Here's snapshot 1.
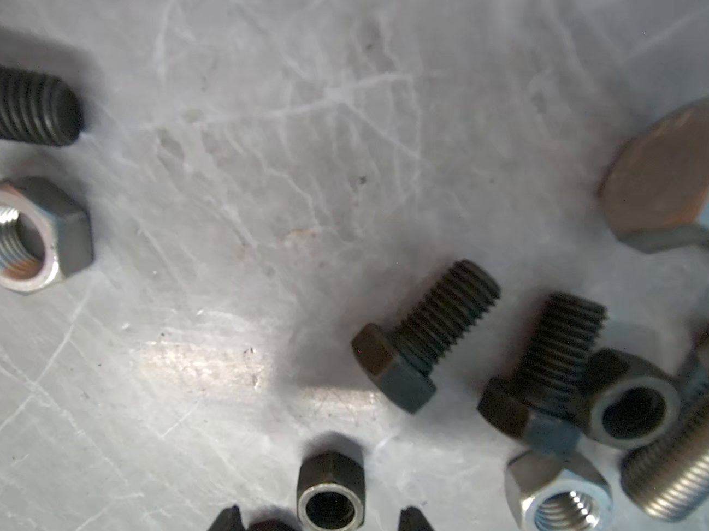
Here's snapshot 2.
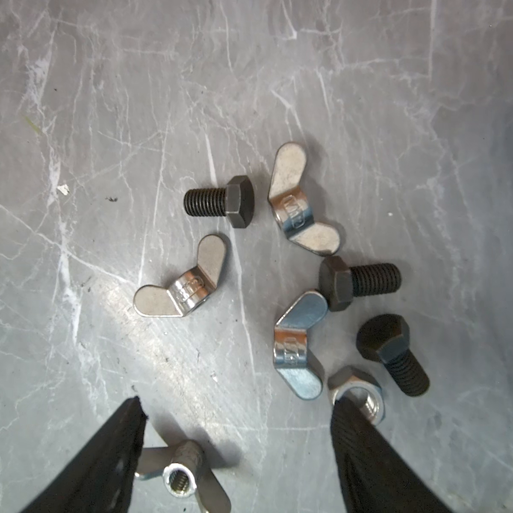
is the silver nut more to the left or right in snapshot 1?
left

